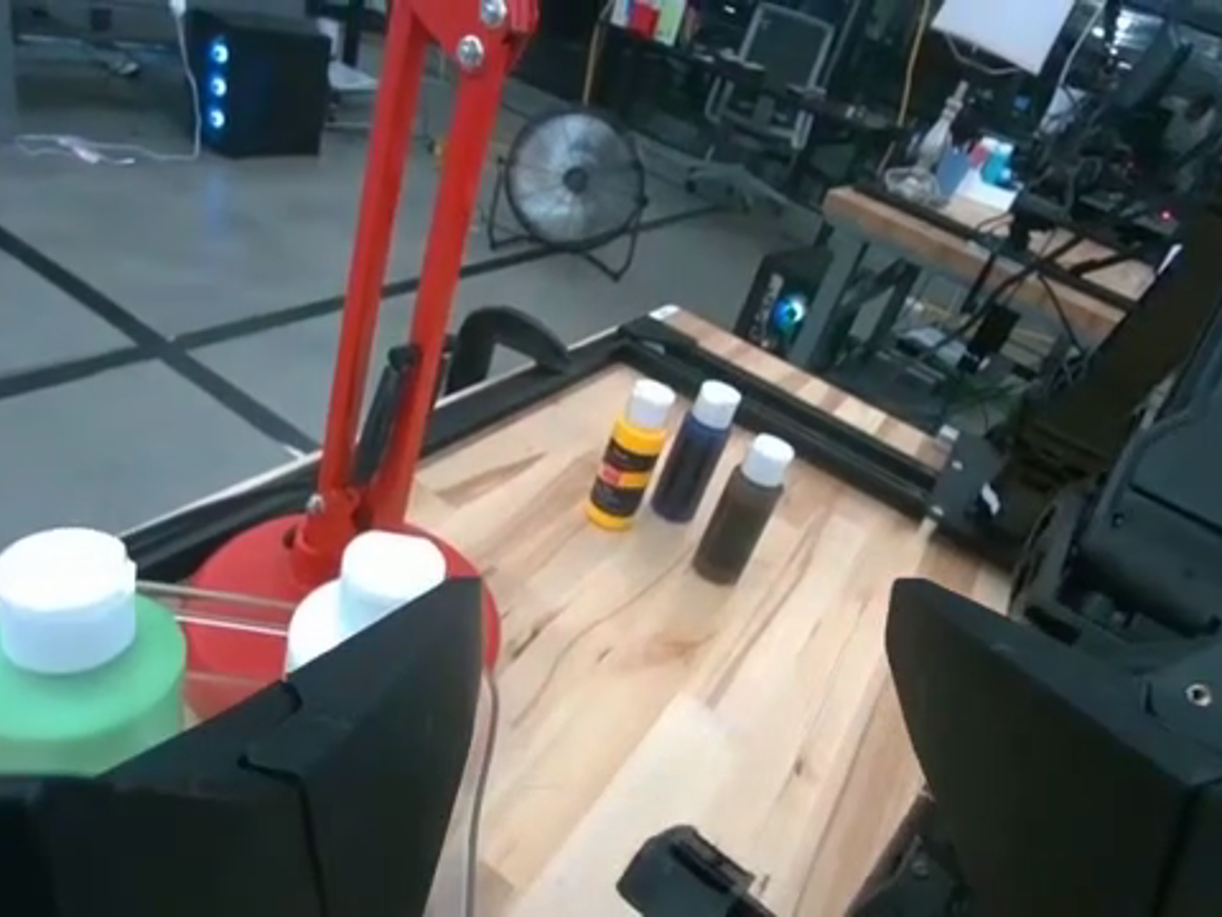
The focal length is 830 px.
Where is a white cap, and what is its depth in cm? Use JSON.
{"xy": [67, 571], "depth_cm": 18.6}
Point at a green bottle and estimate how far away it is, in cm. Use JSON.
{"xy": [67, 663], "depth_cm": 18.8}
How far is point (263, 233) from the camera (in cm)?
282.9
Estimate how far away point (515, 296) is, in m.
3.046
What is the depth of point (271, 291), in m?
2.506
